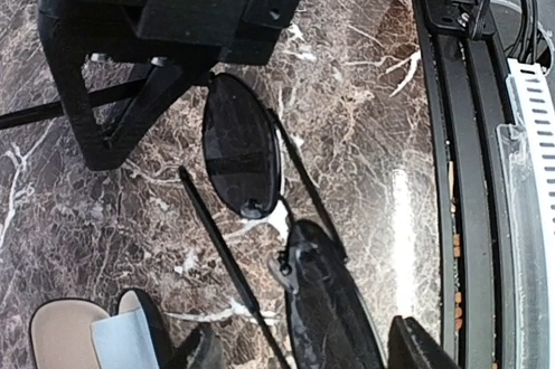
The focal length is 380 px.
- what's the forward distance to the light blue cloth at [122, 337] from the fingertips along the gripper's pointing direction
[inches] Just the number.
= 2.7
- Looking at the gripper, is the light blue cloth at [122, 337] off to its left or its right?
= left
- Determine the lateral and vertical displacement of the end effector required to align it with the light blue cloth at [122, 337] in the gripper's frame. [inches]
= 4.5 to the left, then 4.4 down
